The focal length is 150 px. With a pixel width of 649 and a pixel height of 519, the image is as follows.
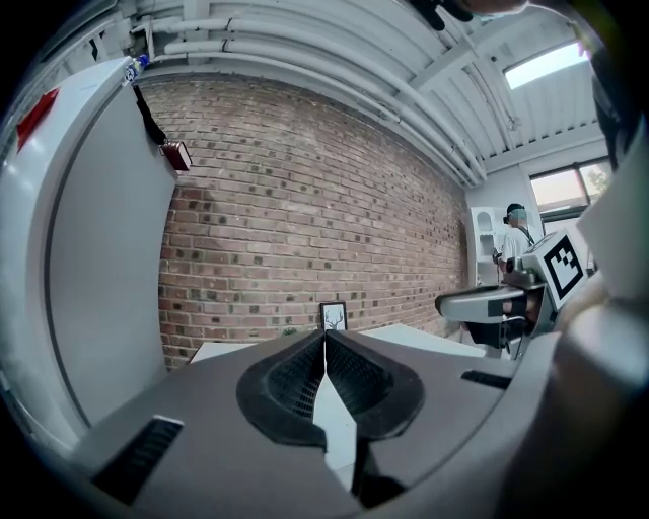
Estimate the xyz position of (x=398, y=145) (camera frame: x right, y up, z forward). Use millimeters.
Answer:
(734, 1117, 1255)

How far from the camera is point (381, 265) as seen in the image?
1.012 metres

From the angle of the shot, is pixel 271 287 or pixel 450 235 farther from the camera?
pixel 450 235

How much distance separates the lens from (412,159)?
1332mm

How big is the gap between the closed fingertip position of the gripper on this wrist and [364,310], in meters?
0.903

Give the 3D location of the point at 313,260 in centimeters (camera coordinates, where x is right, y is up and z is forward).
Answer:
(-5.9, -1.9, 80.9)

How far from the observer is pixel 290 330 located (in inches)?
28.68

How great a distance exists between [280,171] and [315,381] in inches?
35.51

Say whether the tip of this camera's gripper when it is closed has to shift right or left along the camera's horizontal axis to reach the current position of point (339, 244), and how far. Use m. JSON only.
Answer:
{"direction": "right", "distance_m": 0.075}

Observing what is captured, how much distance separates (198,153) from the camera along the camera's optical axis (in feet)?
1.889

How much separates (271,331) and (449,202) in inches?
94.84

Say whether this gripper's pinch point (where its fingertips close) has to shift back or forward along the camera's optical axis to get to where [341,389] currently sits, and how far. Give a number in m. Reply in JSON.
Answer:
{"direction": "back", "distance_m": 0.033}

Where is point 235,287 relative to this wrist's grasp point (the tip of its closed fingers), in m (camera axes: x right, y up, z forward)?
(-0.417, -0.090, 0.530)

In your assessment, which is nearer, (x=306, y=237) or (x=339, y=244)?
(x=306, y=237)

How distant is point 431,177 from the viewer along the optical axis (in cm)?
147.3

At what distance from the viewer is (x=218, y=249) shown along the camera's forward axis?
0.618m

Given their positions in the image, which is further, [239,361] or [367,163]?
[367,163]

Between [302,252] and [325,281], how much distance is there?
0.650 feet

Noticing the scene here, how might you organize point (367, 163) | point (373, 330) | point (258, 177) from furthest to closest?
point (367, 163) > point (373, 330) > point (258, 177)

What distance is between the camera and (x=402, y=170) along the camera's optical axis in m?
1.222

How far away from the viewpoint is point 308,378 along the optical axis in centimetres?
7.7

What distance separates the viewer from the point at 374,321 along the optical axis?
961 millimetres

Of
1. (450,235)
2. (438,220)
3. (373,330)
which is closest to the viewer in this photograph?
(373,330)

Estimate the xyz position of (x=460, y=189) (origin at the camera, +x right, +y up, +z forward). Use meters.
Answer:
(2.308, 1.146, 1.968)

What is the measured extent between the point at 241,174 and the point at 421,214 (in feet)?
4.804

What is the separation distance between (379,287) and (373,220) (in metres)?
0.459

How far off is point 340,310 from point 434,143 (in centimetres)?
202.2
